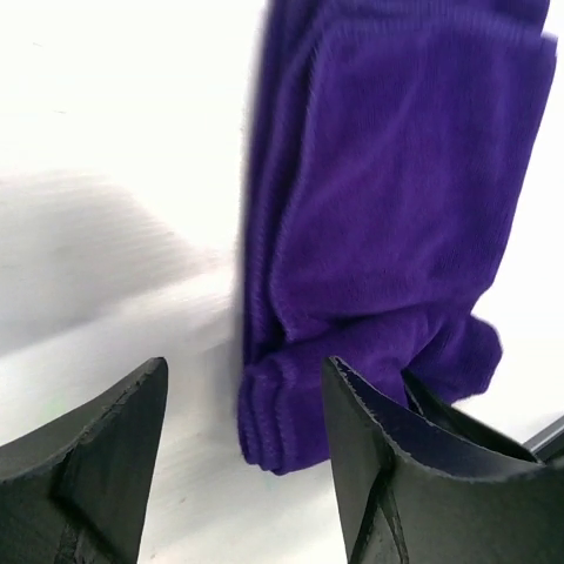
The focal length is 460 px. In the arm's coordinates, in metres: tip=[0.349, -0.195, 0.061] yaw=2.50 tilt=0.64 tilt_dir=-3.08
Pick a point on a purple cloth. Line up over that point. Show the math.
Purple cloth: at (389, 163)
Spot straight below the gripper: (191, 301)
Gap right in the picture: about 0.093 m
Gap up in the picture: about 0.048 m
Picture right, in the arm's axes = (cos(yaw), sin(yaw)) = (cos(2.50), sin(2.50)) = (-0.801, 0.598)
Picture up, in the arm's axes = (-sin(yaw), cos(yaw)) = (-0.598, -0.801)
Move = gap right * picture right + gap up * picture up = 0.093 * (-0.801, 0.598) + 0.048 * (-0.598, -0.801) = (-0.103, 0.017) m
New position = tip + move = (0.349, -0.195) + (-0.103, 0.017) = (0.246, -0.178) m
Distance to move = sqrt((-0.103)^2 + 0.017^2) = 0.104 m
Lined up to begin with (within 0.02 m)? 0.104 >= 0.02, so no
